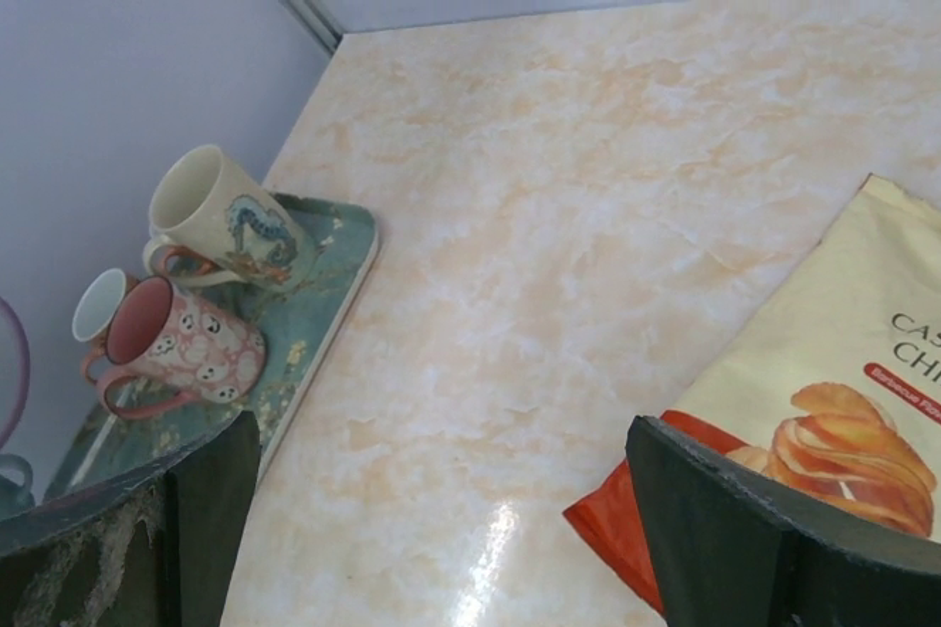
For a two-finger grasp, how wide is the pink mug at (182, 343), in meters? ~0.129 m
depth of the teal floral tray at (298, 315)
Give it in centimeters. ~61.5 cm
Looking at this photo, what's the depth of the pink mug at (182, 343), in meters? ~0.525 m
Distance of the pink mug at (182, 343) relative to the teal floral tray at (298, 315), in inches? ~4.8 in
